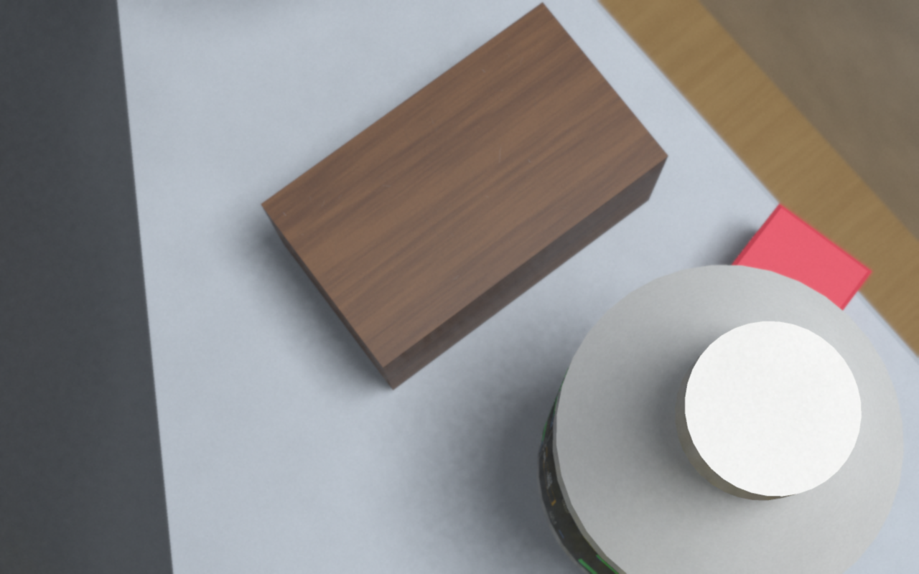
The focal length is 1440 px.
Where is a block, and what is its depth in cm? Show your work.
Position in the image: (467, 194)
Edges: (325, 298), (611, 85)
Apparent span = √((611 - 325)² + (298 - 85)²) = 357 px
Physical span ≈ 9.0 cm
Distance = focal length × physical span / apparent span = 1440 × 9.0 / 357 = 36.3 cm
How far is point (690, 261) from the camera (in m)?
0.40
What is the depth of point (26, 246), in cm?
28.6
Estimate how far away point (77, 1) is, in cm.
36.3
